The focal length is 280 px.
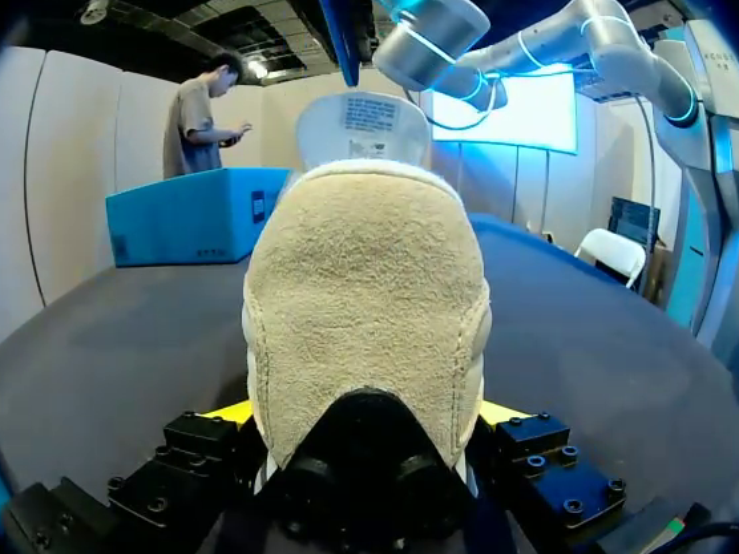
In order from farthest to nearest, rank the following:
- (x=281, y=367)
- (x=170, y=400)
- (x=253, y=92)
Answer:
(x=253, y=92), (x=170, y=400), (x=281, y=367)

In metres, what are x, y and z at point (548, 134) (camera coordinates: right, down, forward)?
(1.140, -0.932, 1.368)

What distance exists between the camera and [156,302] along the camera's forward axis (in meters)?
0.256

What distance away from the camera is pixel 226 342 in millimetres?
197

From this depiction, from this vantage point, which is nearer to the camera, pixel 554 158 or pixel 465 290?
pixel 465 290

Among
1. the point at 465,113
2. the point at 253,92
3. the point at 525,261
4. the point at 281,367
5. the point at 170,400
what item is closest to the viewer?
the point at 281,367

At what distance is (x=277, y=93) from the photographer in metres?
2.259

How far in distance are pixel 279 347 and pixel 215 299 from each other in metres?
0.239

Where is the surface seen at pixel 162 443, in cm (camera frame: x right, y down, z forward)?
(-11.1, 8.6, 9.9)

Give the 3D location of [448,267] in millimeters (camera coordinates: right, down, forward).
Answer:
(22, -3, 78)

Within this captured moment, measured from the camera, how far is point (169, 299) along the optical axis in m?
0.264

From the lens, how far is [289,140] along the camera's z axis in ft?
7.823

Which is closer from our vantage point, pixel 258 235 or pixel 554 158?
pixel 258 235

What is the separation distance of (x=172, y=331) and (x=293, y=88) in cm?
280.7

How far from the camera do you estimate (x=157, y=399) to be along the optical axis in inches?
5.05

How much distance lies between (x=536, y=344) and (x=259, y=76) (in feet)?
13.878

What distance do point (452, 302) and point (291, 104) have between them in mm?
2849

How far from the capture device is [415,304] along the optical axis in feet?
0.249

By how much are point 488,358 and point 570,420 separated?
0.258ft

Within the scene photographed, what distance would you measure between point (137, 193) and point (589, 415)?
1.987 ft

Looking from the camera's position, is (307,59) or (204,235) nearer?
(204,235)

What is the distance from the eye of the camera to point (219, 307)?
0.251 meters

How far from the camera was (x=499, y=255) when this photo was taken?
1.484 ft
